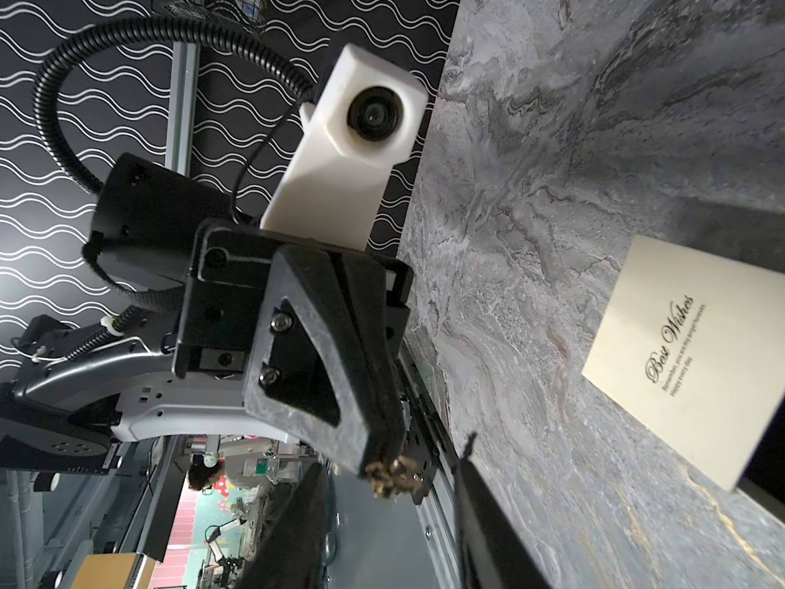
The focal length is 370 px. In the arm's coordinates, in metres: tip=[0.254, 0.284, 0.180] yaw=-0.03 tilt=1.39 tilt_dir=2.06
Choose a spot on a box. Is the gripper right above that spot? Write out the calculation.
Box: at (758, 366)
Spot straight below the gripper: (412, 483)
Error right in the picture: about 0.023 m
Error up in the picture: about 0.039 m
Picture right, in the arm's axes = (cos(yaw), sin(yaw)) = (cos(-0.03), sin(-0.03)) = (1.000, -0.030)
Picture up, in the arm's axes = (-sin(yaw), cos(yaw)) = (0.030, 1.000)
Move = error right * picture right + error up * picture up = 0.023 * (1.000, -0.030) + 0.039 * (0.030, 1.000) = (0.024, 0.038) m
New position = tip + move = (0.254, 0.284) + (0.024, 0.038) = (0.278, 0.322) m
Distance to move = sqrt(0.024^2 + 0.038^2) = 0.045 m
Lined up (within 0.02 m)? 0.045 >= 0.02, so no
